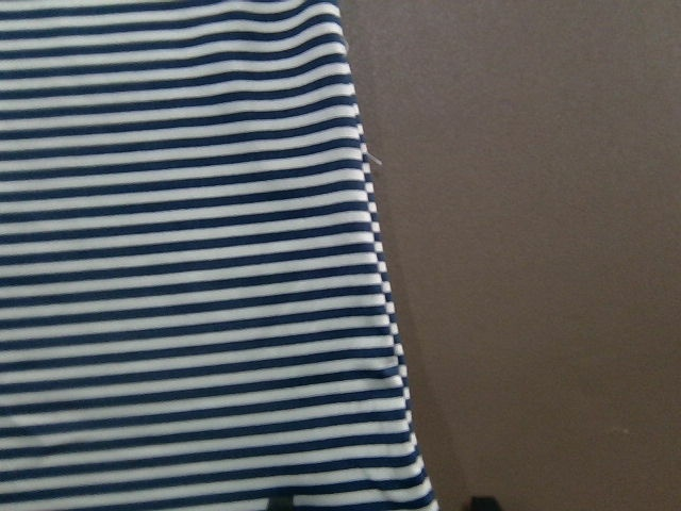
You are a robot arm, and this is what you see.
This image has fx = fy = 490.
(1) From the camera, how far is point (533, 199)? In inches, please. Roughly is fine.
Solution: About 6 inches.
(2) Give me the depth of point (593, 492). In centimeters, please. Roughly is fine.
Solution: About 15 centimeters.
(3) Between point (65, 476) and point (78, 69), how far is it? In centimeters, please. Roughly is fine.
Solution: About 12 centimeters.
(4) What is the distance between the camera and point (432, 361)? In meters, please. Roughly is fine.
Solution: About 0.15 meters.
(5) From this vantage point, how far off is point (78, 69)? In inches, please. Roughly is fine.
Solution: About 6 inches.
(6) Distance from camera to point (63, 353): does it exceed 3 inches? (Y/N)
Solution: Y.
